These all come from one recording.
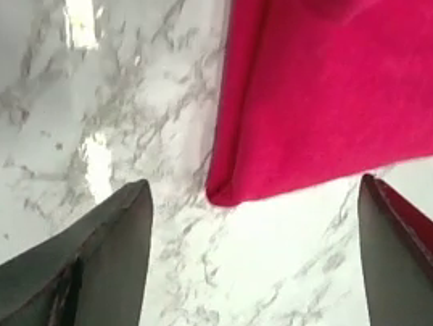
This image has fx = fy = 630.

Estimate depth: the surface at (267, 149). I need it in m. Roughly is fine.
0.19 m
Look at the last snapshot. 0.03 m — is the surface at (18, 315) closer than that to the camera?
nope
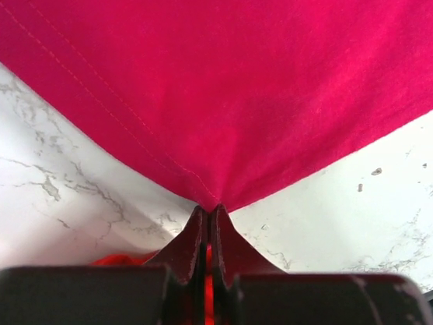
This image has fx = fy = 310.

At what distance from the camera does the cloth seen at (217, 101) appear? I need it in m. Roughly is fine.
0.12 m
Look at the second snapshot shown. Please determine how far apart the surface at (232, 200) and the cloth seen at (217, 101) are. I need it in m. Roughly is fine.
0.05 m
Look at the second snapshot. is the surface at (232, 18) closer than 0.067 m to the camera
nope
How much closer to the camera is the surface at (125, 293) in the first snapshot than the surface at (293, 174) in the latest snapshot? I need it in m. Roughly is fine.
0.02 m
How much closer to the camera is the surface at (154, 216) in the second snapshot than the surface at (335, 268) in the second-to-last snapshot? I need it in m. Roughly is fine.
0.15 m
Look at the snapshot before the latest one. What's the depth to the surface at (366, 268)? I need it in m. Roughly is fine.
0.14 m
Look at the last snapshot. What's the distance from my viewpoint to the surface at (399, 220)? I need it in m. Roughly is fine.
0.19 m
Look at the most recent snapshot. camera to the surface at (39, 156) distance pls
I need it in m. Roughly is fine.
0.12 m
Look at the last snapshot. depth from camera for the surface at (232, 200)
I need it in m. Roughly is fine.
0.15 m
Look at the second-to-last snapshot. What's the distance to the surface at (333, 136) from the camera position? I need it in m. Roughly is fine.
0.19 m
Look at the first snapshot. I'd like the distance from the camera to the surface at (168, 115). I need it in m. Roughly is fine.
0.18 m
